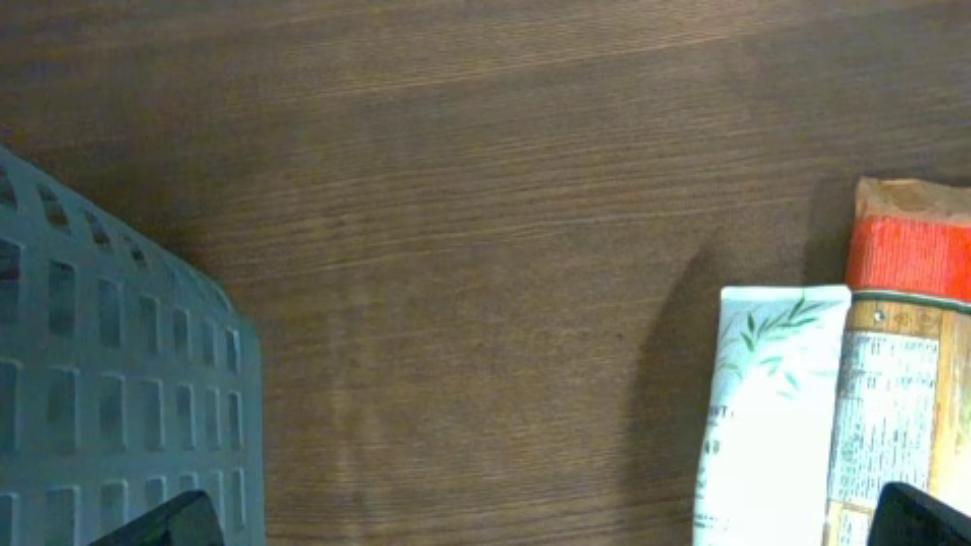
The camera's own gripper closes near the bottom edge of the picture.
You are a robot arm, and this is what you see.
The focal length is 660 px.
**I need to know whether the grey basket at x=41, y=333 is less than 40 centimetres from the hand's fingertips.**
yes

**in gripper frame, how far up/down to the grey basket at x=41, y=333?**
2.8 centimetres down

